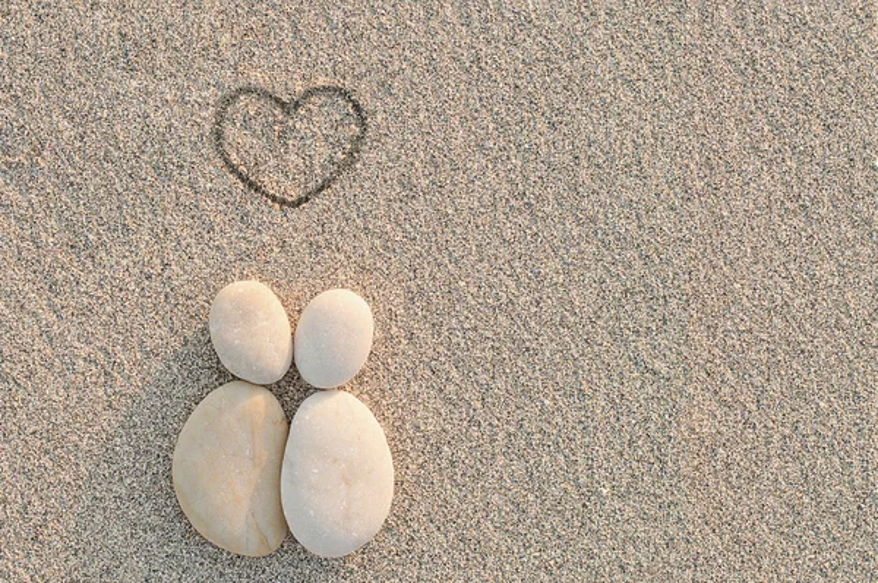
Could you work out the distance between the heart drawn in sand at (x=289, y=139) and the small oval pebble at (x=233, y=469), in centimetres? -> 11.4
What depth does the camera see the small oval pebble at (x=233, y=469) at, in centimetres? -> 40.2
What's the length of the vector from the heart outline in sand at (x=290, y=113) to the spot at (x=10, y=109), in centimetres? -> 9.5
